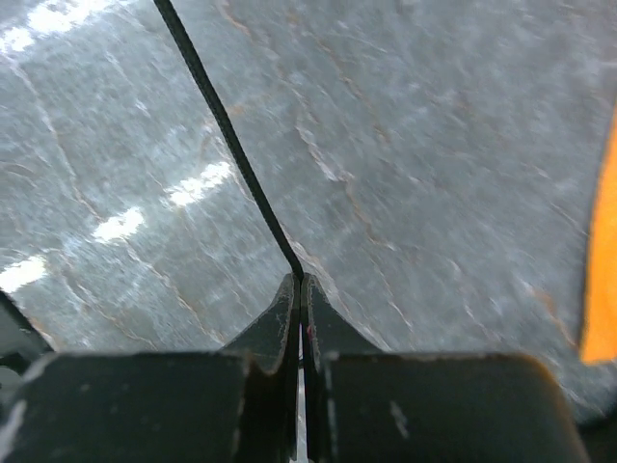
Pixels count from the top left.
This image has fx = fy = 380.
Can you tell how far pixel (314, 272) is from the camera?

Its depth is about 20.9 centimeters.

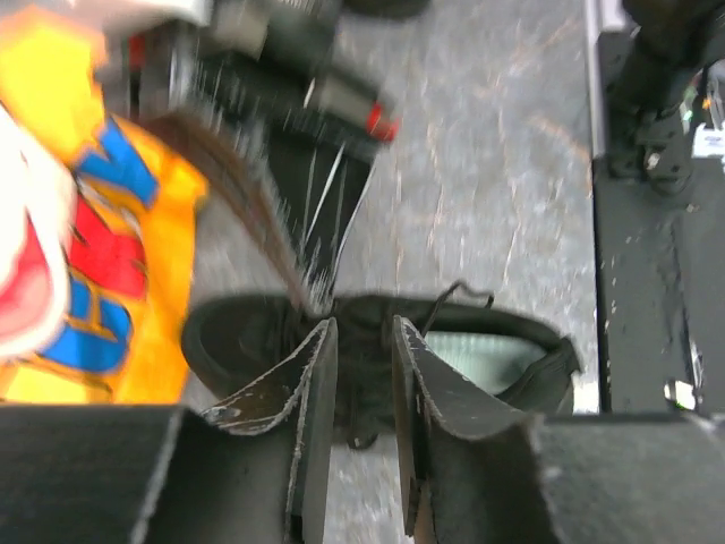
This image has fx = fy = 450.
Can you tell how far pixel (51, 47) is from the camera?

Its depth is about 34.3 centimeters.

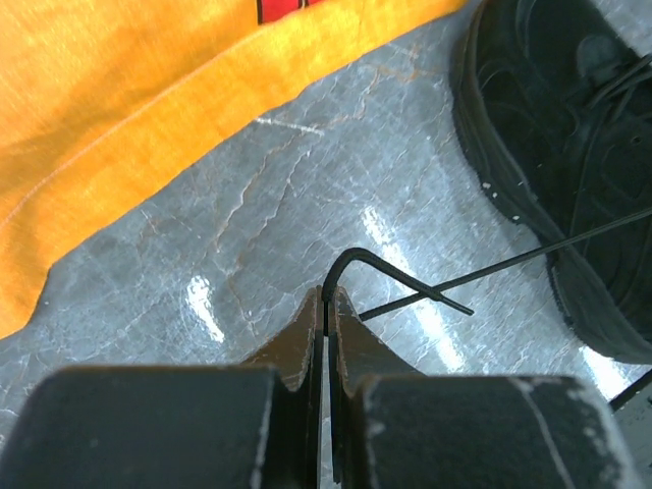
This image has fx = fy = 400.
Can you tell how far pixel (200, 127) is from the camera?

Its depth is about 23.8 centimeters.

